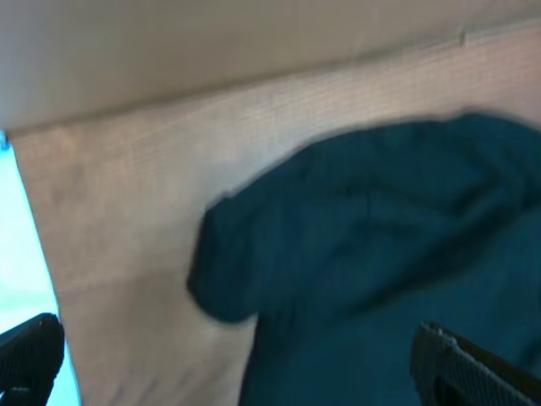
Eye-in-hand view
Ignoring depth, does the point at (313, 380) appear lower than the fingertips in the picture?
Yes.
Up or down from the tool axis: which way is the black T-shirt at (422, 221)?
Move down.
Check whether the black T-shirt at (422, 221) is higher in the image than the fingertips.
Yes.
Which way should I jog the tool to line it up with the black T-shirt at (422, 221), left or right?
I'd say right.
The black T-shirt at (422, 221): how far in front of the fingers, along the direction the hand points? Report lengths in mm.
About 228 millimeters.
